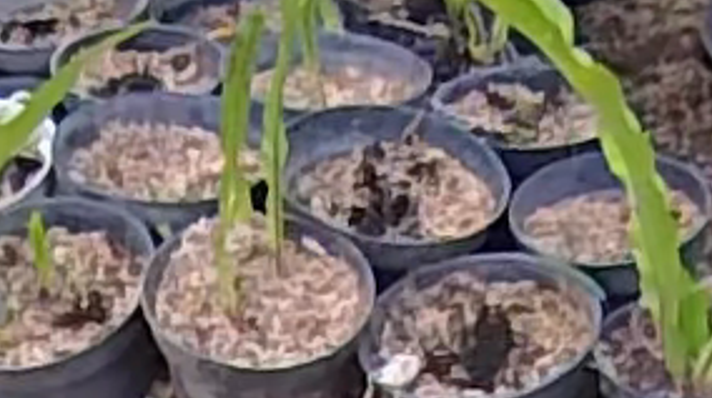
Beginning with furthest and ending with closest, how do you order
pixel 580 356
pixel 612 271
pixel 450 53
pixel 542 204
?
pixel 450 53 → pixel 542 204 → pixel 612 271 → pixel 580 356

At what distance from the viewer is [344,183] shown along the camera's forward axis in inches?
37.65

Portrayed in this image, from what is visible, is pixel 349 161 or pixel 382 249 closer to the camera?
pixel 382 249

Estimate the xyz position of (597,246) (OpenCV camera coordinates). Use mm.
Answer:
(156, 31, 913)

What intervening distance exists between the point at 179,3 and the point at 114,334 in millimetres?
533

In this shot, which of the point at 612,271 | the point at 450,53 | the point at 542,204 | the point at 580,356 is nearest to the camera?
the point at 580,356

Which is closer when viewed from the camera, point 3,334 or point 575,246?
point 3,334

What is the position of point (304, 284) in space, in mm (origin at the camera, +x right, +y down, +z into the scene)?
(-30, 50, 840)

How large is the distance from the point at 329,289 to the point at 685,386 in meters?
0.217

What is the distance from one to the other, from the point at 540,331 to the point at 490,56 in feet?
1.261

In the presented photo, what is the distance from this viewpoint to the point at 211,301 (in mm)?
817

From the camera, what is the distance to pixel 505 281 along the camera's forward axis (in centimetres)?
86.8

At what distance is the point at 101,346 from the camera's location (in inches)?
31.68

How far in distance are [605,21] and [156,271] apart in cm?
72.2

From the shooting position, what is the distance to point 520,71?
1.068 meters

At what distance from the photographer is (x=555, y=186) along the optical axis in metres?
0.953

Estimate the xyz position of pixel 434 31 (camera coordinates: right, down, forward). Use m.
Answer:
(0.064, -0.136, 1.150)

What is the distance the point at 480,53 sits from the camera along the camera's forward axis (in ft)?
3.817

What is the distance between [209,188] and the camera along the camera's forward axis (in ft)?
3.130

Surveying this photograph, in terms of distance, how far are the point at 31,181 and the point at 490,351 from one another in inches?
13.10

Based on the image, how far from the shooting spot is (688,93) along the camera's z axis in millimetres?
1315

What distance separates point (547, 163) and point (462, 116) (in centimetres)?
10.2
